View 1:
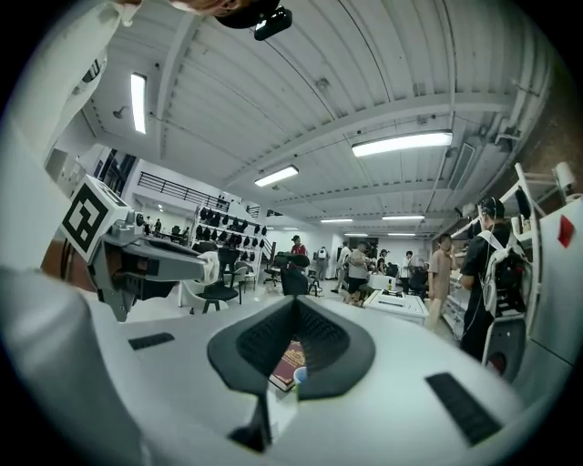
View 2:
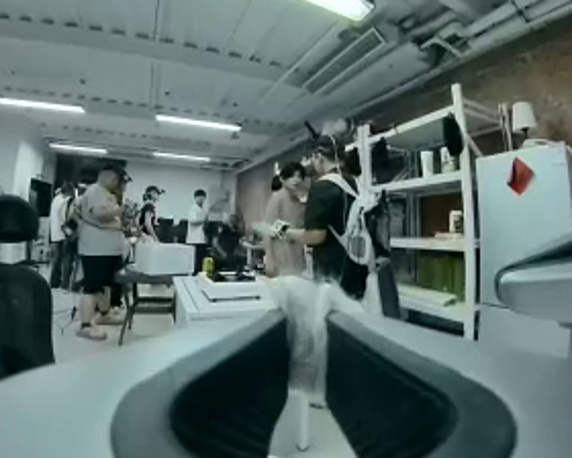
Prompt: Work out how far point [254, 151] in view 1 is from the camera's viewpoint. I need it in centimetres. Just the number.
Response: 236

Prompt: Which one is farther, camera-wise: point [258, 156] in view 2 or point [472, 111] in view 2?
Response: point [258, 156] in view 2

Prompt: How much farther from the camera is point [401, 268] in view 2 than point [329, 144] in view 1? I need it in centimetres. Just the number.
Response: 82

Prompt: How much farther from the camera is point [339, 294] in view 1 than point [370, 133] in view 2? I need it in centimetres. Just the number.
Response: 144

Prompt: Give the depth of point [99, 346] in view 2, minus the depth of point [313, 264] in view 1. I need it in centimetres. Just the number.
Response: -242

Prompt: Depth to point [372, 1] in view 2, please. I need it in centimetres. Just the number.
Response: 150

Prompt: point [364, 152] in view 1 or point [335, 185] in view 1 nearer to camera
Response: point [364, 152] in view 1

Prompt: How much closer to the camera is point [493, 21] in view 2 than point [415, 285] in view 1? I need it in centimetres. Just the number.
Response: 104

